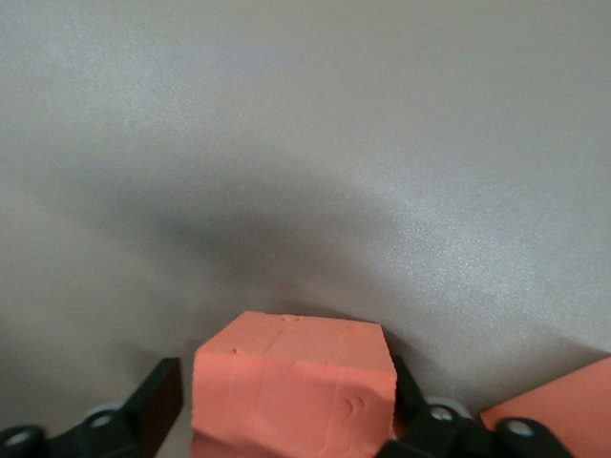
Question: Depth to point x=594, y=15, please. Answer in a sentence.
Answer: Point x=594, y=15 has a depth from the camera of 15.3cm.

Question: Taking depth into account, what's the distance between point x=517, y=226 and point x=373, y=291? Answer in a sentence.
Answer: The direct distance between point x=517, y=226 and point x=373, y=291 works out to 6.7cm.

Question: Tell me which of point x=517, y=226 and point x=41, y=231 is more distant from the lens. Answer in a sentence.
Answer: Comparing point x=41, y=231 and point x=517, y=226, the more distant object is point x=41, y=231.

